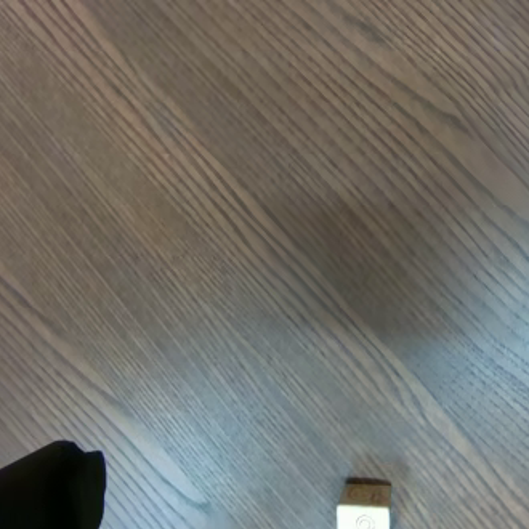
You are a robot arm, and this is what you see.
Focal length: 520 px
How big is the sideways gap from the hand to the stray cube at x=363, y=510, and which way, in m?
0.013 m to the right
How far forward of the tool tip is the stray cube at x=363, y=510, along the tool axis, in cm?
14.3 cm
